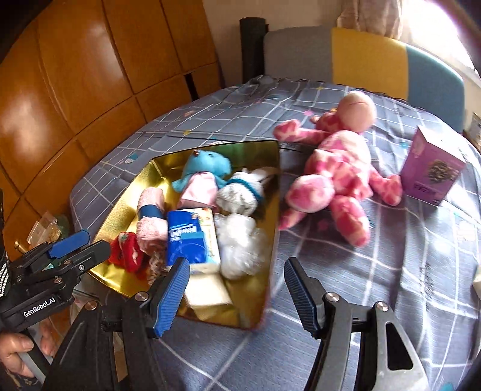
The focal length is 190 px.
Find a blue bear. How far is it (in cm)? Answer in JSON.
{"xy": [201, 160], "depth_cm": 26.3}
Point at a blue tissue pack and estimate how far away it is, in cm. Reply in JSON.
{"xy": [192, 241], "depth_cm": 18.3}
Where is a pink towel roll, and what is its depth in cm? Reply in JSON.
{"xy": [152, 223], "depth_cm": 24.1}
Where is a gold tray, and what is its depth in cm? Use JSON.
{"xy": [248, 292], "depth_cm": 18.4}
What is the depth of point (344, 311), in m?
0.06
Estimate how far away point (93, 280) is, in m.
0.24
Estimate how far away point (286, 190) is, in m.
0.28
